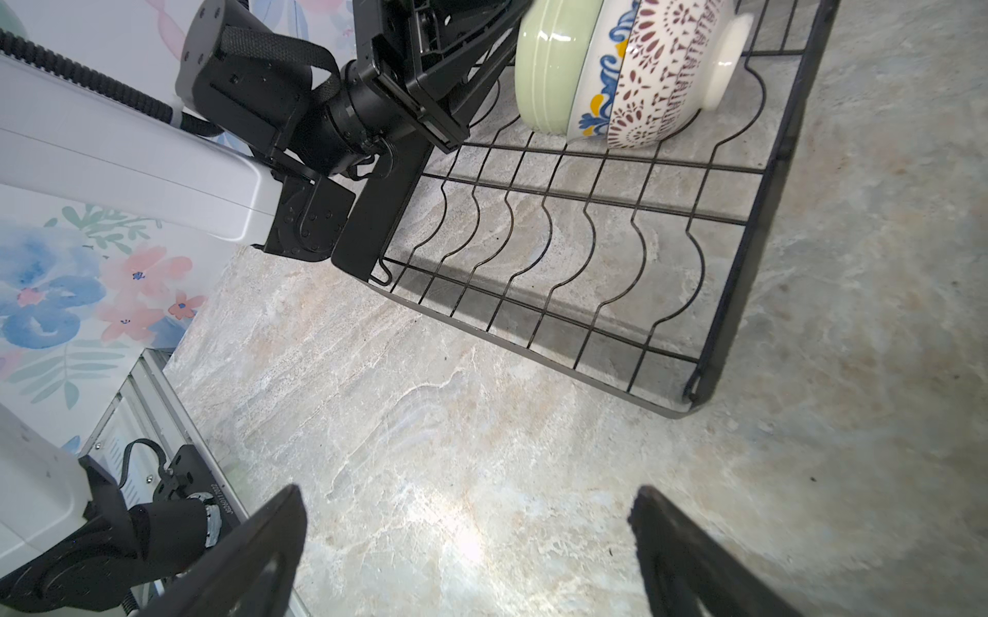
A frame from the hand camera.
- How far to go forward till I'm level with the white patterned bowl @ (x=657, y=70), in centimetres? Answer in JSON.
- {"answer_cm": 17.7}
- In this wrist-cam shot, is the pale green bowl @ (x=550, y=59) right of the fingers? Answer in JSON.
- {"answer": true}
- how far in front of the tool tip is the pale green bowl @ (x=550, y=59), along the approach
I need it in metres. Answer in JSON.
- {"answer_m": 0.195}
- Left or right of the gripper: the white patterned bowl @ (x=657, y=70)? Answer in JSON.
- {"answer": "right"}
